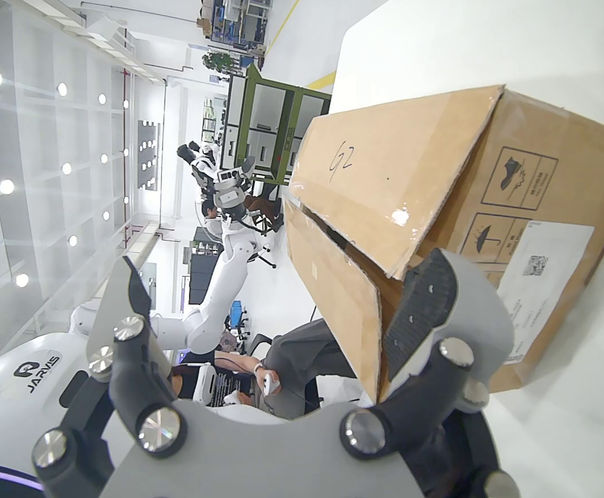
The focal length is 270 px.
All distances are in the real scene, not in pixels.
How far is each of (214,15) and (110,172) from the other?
3.895 m

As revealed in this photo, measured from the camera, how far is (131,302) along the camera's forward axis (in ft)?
0.290

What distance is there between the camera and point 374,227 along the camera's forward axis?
0.705ft

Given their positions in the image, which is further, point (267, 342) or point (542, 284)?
point (267, 342)

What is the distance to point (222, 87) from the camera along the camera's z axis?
5695 mm

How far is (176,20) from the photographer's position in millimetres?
4658

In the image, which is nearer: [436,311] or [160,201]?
[436,311]

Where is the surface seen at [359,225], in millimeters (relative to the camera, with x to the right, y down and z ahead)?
(48, -20, 234)

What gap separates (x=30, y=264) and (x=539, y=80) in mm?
6010

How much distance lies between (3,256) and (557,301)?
229.07 inches

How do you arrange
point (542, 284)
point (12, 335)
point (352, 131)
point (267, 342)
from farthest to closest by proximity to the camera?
point (12, 335), point (267, 342), point (352, 131), point (542, 284)

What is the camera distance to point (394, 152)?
21.3cm

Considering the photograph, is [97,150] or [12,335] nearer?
[12,335]

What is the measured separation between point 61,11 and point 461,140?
5934mm

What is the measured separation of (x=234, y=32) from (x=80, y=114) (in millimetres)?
3373

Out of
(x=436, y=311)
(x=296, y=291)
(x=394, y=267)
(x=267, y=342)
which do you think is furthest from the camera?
(x=296, y=291)

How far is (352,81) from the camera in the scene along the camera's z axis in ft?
2.065

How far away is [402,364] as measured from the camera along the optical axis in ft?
0.278

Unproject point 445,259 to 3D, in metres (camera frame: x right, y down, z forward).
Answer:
(0.046, 0.003, 0.090)

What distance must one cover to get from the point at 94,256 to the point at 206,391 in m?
5.710

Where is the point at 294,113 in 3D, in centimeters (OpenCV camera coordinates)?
(-4.9, -87.7, 172.0)

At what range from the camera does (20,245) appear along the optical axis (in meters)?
3.780

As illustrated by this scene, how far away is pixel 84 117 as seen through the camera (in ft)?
15.650
